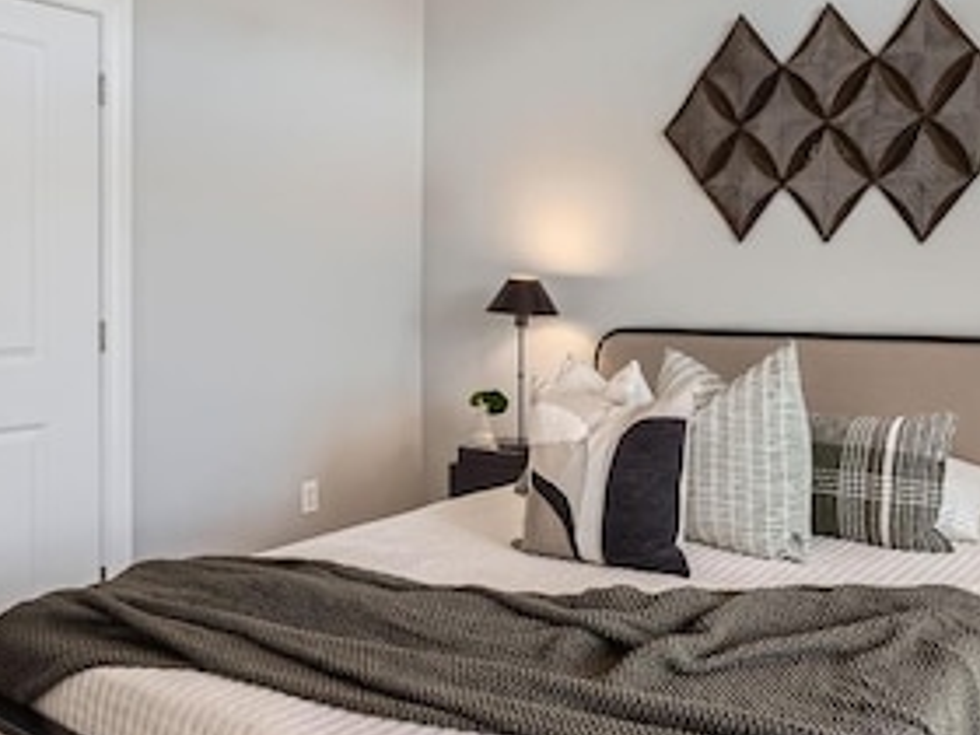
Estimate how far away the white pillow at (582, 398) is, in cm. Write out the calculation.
Edges: (526, 426), (640, 366)
Physical size ≈ 34.7 cm
Size in the image = √((640 - 526)² + (426 - 366)²) = 129 px
Focal length ≈ 1000 px
Distance = focal length · physical size / size in the image = 1000 · 34.7 / 129 = 269.0 cm
